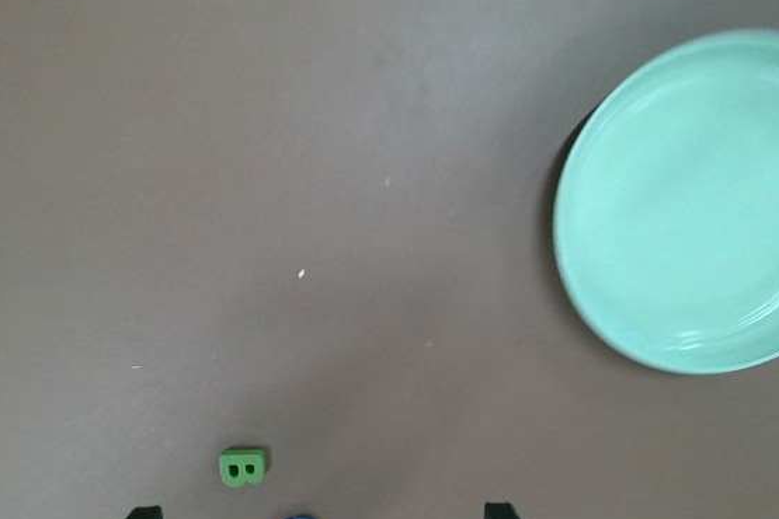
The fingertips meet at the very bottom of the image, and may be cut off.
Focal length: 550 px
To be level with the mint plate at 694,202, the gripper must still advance 7.5 inches.
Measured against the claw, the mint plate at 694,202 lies right.
